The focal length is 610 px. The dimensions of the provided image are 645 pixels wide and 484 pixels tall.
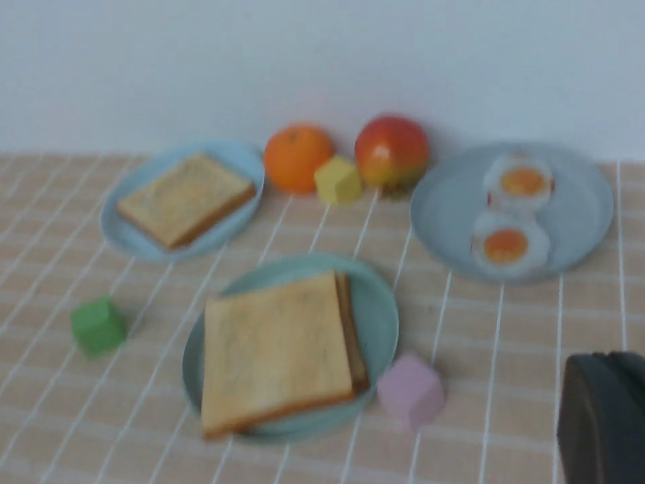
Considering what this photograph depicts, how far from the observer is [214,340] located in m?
0.50

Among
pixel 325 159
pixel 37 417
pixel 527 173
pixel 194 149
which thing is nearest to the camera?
pixel 37 417

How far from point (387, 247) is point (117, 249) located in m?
0.29

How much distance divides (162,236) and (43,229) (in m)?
0.19

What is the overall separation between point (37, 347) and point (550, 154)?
0.55 m

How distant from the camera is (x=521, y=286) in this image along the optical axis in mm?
527

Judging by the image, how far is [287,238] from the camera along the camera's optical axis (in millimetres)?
643

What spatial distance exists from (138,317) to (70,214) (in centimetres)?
22.5

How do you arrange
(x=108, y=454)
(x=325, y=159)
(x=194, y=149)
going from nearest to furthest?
(x=108, y=454) < (x=325, y=159) < (x=194, y=149)

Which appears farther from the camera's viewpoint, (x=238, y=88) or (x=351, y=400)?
(x=238, y=88)

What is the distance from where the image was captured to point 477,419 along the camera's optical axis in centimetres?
44.7

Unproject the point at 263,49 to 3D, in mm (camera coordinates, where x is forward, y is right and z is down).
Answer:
(639, -60, -198)

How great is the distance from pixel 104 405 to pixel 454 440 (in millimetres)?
304

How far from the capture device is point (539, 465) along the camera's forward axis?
1.349 ft

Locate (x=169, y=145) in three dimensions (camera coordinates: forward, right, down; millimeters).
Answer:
(795, -194, -123)

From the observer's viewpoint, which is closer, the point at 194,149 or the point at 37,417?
the point at 37,417

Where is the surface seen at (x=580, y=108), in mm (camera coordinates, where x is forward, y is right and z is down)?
(583, 251, -130)

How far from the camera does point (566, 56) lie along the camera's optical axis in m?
0.55

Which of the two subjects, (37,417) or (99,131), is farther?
(99,131)

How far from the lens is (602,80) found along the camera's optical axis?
0.56m

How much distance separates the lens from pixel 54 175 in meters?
0.84

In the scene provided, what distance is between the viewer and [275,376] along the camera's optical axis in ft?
1.54

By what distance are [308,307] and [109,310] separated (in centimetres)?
19.7
